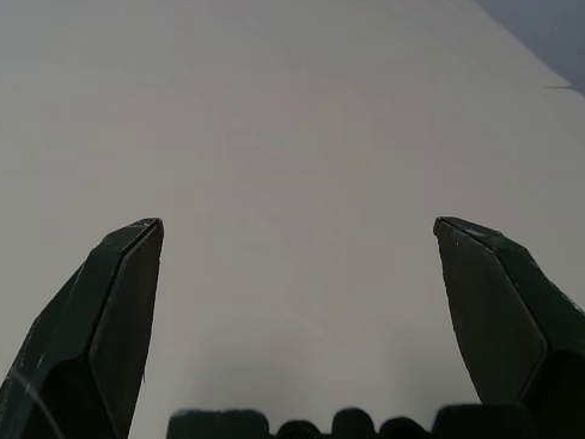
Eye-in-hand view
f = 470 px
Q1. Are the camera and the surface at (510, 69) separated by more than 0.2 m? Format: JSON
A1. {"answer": true}

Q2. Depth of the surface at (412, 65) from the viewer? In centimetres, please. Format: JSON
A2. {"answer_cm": 41.8}

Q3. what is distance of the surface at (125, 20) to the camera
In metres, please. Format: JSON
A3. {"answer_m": 0.447}

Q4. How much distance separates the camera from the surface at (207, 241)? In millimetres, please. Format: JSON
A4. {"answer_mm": 235}

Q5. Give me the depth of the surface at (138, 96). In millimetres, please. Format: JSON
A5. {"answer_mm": 339}

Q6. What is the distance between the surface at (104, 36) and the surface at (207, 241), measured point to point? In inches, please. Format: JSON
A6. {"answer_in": 11.2}

